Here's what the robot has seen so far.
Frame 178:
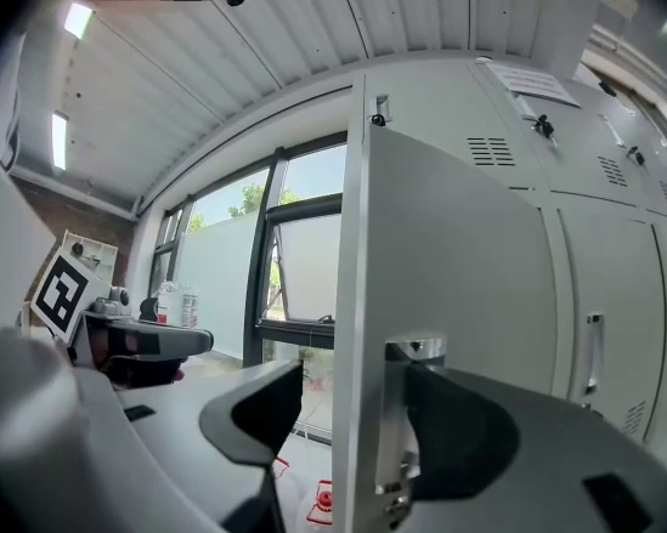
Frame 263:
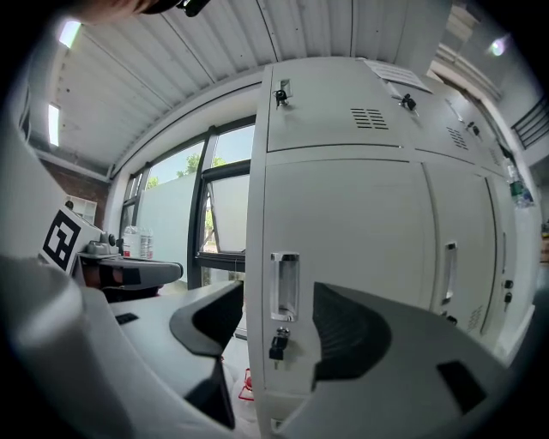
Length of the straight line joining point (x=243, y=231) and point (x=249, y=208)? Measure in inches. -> about 38.3 inches
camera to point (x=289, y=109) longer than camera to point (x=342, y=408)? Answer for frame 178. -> yep
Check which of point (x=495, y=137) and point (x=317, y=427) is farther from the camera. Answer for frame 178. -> point (x=317, y=427)
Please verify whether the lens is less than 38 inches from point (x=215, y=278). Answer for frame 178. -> nope
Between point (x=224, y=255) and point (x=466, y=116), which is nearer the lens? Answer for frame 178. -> point (x=466, y=116)
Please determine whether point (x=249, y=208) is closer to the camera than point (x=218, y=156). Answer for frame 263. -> yep
